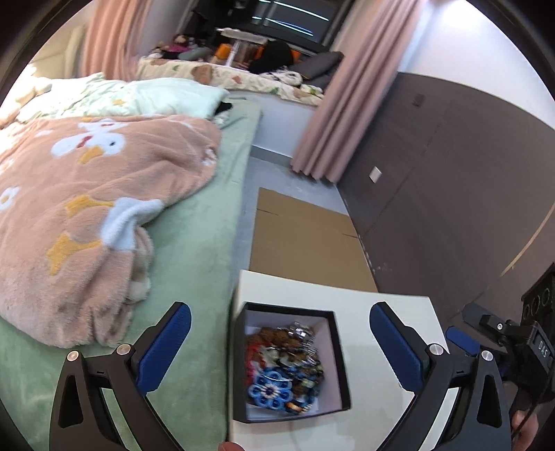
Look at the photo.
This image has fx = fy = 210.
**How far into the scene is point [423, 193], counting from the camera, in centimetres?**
Around 85.8 centimetres

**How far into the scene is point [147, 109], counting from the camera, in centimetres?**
Around 47.3 centimetres

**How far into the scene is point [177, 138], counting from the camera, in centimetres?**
Around 35.9 centimetres

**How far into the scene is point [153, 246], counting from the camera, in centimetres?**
Around 26.4 centimetres

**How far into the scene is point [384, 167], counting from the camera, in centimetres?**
Around 118.3 centimetres

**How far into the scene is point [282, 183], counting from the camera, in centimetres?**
Around 148.2 centimetres

